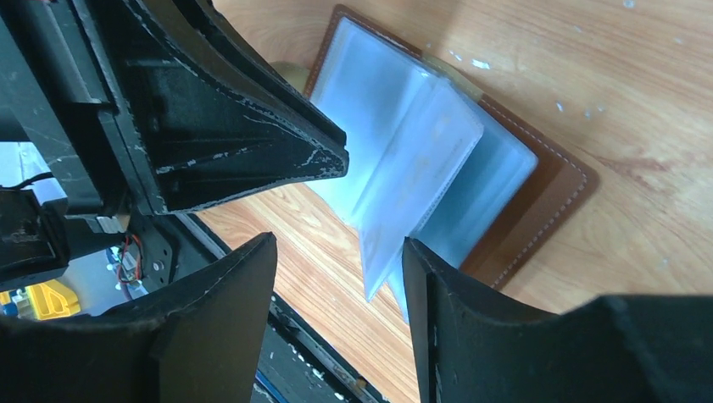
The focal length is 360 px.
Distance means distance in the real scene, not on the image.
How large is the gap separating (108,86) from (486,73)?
0.144 metres

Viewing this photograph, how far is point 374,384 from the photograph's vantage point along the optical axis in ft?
0.826

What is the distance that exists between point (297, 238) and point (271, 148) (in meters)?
0.118

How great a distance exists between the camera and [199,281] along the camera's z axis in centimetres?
9.4

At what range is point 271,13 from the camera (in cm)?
22.0

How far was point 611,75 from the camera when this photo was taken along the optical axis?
138 mm

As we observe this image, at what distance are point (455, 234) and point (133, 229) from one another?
352 mm

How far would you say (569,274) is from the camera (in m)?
0.164

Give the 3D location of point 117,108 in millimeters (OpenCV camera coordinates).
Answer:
(-72, -28, 108)

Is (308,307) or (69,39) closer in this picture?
(69,39)

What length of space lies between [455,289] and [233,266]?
0.206 feet

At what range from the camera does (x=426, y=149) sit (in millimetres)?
148

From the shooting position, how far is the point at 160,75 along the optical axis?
0.383 feet

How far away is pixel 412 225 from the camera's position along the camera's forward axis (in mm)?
144

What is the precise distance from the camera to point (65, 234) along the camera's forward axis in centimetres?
33.5

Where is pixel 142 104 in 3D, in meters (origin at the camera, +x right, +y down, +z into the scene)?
(-0.070, -0.032, 0.116)

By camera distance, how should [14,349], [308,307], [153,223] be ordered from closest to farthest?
1. [14,349]
2. [308,307]
3. [153,223]

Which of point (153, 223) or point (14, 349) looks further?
point (153, 223)

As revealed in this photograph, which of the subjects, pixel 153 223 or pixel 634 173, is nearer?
pixel 634 173

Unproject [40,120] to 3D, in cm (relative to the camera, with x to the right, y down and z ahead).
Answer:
(-8.8, -2.2, 9.9)

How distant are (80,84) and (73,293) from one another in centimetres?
64.0

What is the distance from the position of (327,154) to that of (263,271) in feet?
0.193

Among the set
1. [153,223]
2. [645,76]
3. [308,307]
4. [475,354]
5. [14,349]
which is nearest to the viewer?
[14,349]
